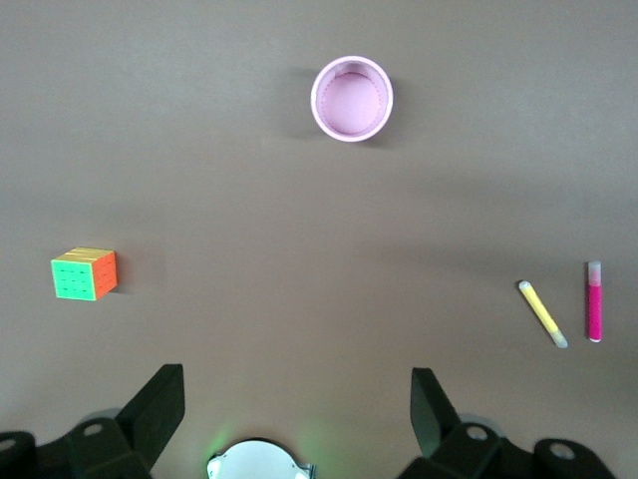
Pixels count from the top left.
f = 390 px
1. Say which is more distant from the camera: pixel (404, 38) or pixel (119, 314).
Pixel (119, 314)
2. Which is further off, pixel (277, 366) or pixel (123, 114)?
Pixel (277, 366)
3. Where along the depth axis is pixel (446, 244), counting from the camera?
57.3 centimetres
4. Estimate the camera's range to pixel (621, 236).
55.5 centimetres
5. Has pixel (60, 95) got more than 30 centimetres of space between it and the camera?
Yes
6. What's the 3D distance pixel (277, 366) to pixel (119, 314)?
27.8 centimetres
